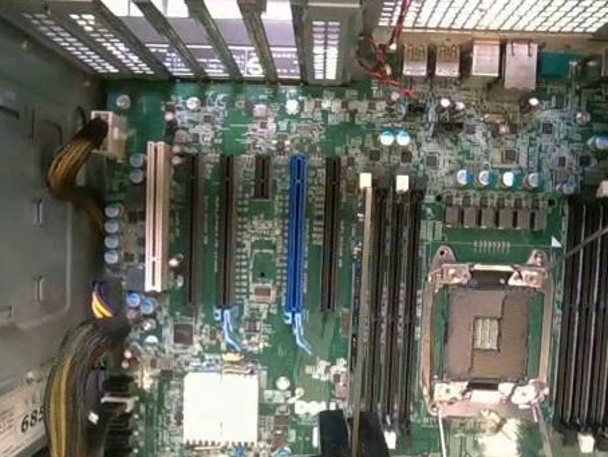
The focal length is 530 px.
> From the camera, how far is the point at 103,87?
0.317 meters
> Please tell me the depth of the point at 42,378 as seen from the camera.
0.264 meters
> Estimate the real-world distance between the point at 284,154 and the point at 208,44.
0.080 meters
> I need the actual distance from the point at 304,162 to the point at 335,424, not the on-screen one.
0.189 meters
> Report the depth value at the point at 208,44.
0.256 meters
